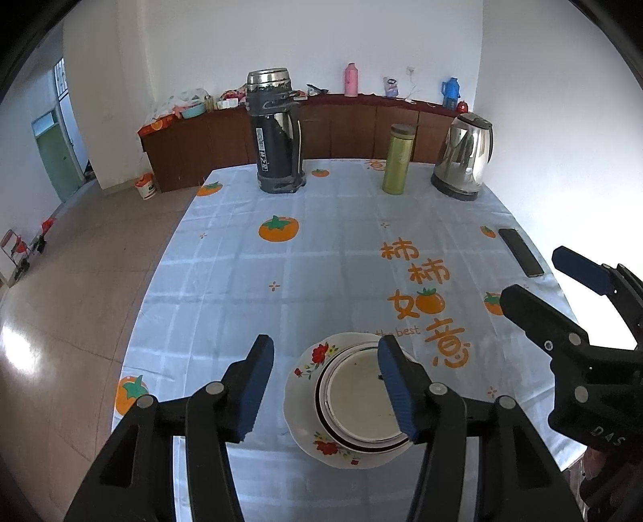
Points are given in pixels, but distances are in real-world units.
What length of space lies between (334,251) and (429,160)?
2.319m

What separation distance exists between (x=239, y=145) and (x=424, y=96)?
1.995 m

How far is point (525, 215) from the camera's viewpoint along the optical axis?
5.111ft

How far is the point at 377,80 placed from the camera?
1855mm

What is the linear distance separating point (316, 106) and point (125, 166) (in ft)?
9.110

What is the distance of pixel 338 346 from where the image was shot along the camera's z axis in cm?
31.8

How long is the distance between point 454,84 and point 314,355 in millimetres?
2826

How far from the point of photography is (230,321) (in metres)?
0.386

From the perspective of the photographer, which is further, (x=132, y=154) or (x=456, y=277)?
(x=132, y=154)

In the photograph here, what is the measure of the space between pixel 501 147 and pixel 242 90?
2.618 metres

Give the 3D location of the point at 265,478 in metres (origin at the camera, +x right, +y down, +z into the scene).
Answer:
(-0.076, 0.260, 0.233)

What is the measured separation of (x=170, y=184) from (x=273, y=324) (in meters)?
2.814

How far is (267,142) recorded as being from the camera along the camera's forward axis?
51.8 cm

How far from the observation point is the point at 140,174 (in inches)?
98.18

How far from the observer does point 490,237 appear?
1.700ft

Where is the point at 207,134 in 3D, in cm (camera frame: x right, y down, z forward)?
(-113.3, -138.1, 191.9)

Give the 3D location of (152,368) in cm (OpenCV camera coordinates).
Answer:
(-29.1, 15.5, 32.4)

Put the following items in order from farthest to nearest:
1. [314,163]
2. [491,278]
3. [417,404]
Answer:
[314,163] → [491,278] → [417,404]

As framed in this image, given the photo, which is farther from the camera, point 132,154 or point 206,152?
point 132,154

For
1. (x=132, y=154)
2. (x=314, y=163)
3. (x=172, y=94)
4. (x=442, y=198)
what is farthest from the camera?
(x=132, y=154)

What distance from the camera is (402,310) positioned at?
1.293ft

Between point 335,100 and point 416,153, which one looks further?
point 416,153

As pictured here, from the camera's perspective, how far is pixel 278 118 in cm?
47.2
